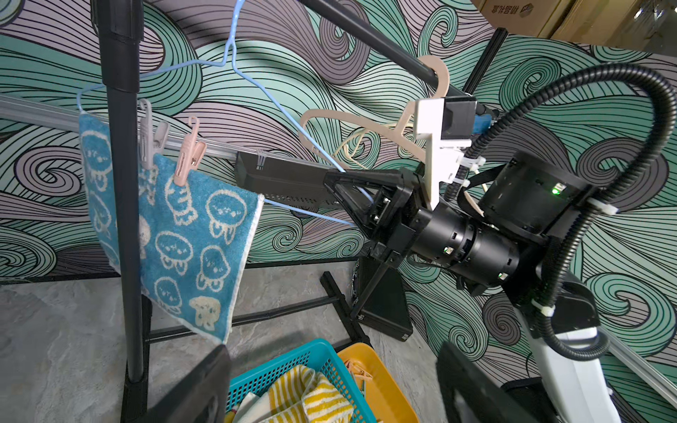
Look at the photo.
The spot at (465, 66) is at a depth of eighty centimetres.
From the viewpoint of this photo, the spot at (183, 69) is fifty centimetres away.
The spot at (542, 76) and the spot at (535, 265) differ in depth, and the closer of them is the spot at (535, 265).
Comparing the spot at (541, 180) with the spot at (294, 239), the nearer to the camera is the spot at (541, 180).
